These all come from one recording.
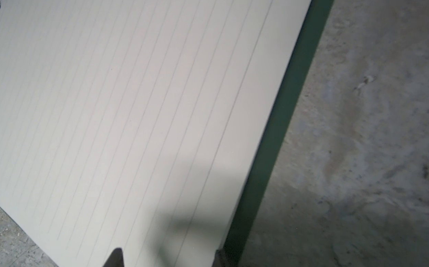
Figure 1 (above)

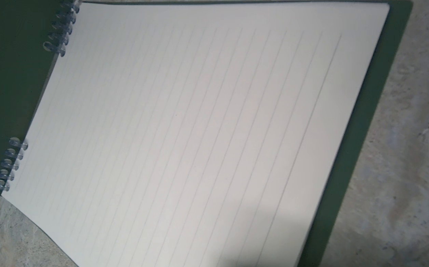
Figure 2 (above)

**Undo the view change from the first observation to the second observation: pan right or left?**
Right

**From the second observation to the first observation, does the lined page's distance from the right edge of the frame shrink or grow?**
Grow

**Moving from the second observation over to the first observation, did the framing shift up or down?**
Down

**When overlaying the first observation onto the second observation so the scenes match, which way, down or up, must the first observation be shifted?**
Down

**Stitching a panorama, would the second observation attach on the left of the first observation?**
Yes

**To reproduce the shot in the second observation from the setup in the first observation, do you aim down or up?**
Up

